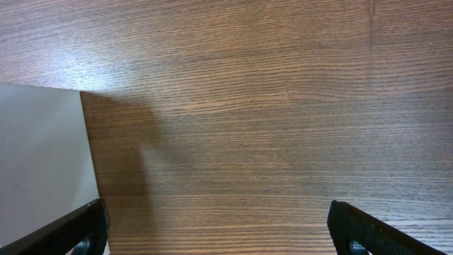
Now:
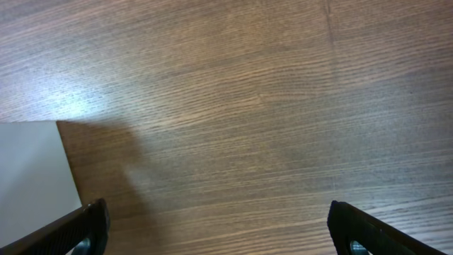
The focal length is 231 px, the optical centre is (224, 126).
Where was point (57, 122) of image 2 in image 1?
[81, 93]
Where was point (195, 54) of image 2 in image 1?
[228, 41]
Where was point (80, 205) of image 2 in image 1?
[93, 177]
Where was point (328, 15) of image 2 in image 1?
[372, 18]
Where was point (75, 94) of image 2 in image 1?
[101, 67]
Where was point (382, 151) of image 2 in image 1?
[405, 164]
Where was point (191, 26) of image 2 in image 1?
[227, 12]
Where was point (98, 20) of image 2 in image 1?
out of view
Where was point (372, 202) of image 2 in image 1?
[387, 214]
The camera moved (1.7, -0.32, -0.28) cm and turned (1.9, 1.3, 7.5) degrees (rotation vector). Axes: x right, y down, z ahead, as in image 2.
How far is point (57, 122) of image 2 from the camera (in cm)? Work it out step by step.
Same point in image 1: (81, 93)
Lens distortion: small
With the camera's turn undone = (81, 93) rotated by (-1.9, -1.3, -7.5) degrees = (71, 120)
Shift in x = 71 − 57 = 14 px
Pixels from centre = 71 − 224 = -153 px
Depth = (focal length × move right − pixels from centre × move ahead) / shift = (231 × 1.7 − (-153) × (-0.28)) / 14 = (392.7 − 42.84) / 14 = 349.86 / 14 = 25.0 cm
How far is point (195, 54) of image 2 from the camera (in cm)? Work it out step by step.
Same point in image 1: (228, 41)
Lens distortion: small
With the camera's turn undone = (228, 41) rotated by (-1.9, -1.3, -7.5) degrees = (212, 50)
Shift in x = 212 − 195 = 17 px
Pixels from centre = 212 − 224 = -12 px
Depth = (focal length × move right − pixels from centre × move ahead) / shift = (231 × 1.7 − (-12) × (-0.28)) / 17 = (392.7 − 3.36) / 17 = 389.34 / 17 = 22.9 cm
